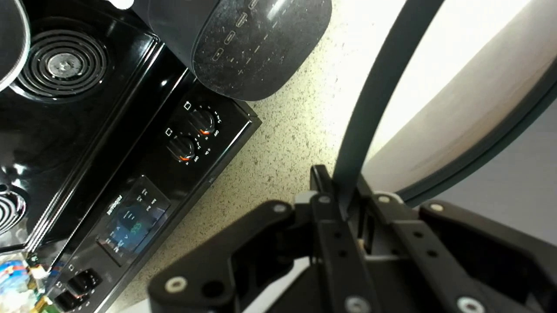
Say how far point x=229, y=144 is from point x=270, y=105. Measure in mm. Digits only.
Answer:
150
Say how far point x=173, y=144 is from point x=331, y=47. Measure in mm. Digits only.
Answer:
385
Say how far point x=55, y=189 is from point x=397, y=142. Measure in mm. Digits only.
Answer:
858
Please report the distance between the lens and point x=229, y=144. Measure in mm. Digits only.
Answer:
645
Compute the depth of point x=55, y=189 in camera coordinates. Measure in mm. Digits only.
Answer:
821
How far does point x=397, y=142 lie from the point of view of this shot, in mm? Digits only.
Answer:
338
Camera distance of point x=331, y=47, in mm? Digits only.
Answer:
673
